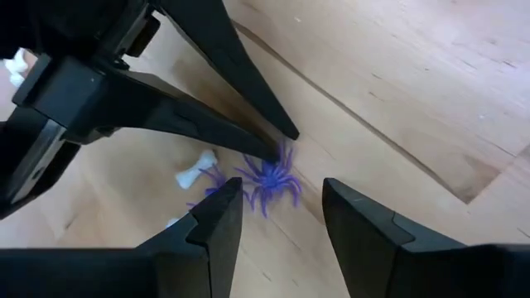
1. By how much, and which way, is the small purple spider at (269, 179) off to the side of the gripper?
Left by 0.007 metres.
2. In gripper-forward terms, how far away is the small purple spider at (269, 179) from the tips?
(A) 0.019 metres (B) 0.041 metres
A
